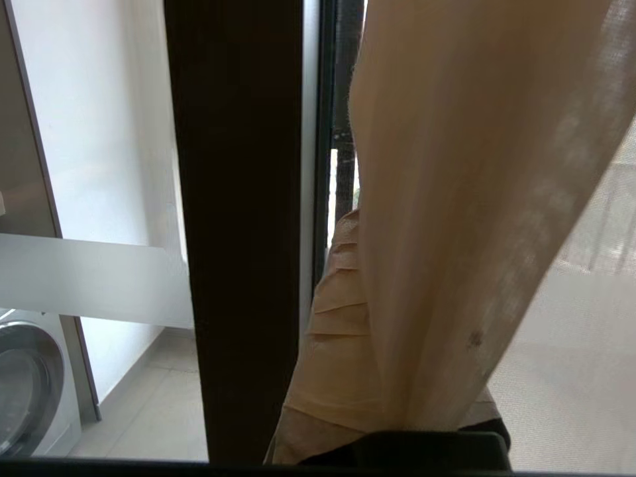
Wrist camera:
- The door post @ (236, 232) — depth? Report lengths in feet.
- approx. 1.0 feet
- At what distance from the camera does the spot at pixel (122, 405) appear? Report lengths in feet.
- approx. 5.7 feet
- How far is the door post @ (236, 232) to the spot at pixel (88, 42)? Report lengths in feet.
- approx. 4.9 feet
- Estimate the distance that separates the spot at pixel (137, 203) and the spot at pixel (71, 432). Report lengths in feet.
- approx. 2.9 feet
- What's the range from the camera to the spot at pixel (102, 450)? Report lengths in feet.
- approx. 5.1 feet
